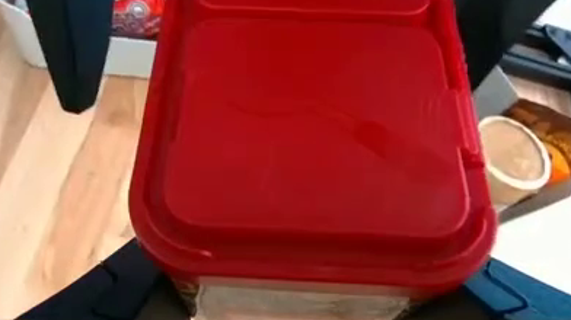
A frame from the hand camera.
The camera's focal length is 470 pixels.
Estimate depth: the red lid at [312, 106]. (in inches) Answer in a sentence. The red lid at [312, 106] lies at roughly 2.5 in from the camera.
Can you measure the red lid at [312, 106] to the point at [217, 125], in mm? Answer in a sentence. The distance separating the red lid at [312, 106] and the point at [217, 125] is roughly 13 mm.
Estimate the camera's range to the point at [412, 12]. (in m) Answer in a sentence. The point at [412, 12] sits 0.072 m from the camera.
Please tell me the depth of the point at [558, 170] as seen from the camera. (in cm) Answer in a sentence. Seen from the camera, the point at [558, 170] lies at a depth of 37.8 cm.
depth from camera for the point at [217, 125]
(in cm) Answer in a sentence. From where the picture was taken, the point at [217, 125] is about 6.1 cm away.
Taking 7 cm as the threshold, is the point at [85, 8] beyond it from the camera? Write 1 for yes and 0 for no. 1
